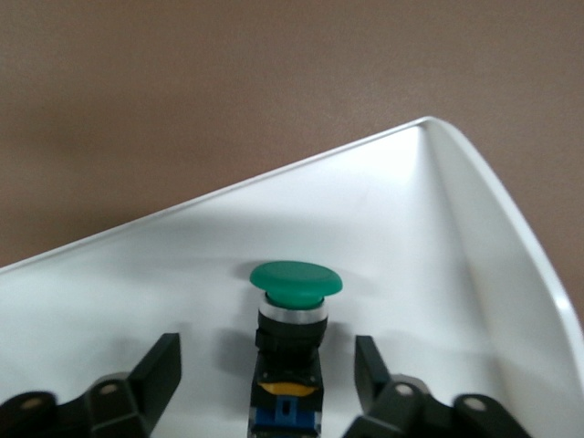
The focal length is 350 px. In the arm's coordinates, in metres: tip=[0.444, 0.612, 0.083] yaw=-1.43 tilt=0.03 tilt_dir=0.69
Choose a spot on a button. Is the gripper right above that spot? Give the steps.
Button: pixel (292, 342)
Where the gripper would land: (270, 348)
Offset right in the picture: about 0.010 m
Offset up in the picture: about 0.009 m
Picture right, in the arm's axes = (cos(yaw), sin(yaw)) = (cos(-1.43), sin(-1.43)) = (0.140, -0.990)
Picture up, in the arm's axes = (-sin(yaw), cos(yaw)) = (0.990, 0.140)
Move = offset right * picture right + offset up * picture up = 0.010 * (0.140, -0.990) + 0.009 * (0.990, 0.140) = (0.010, -0.009) m
Target = tip + move = (0.444, 0.612) + (0.010, -0.009) = (0.454, 0.603) m
Length of the move = sqrt(0.010^2 + (-0.009)^2) = 0.013 m
Lined up (within 0.02 m)? 0.013 < 0.02, so yes
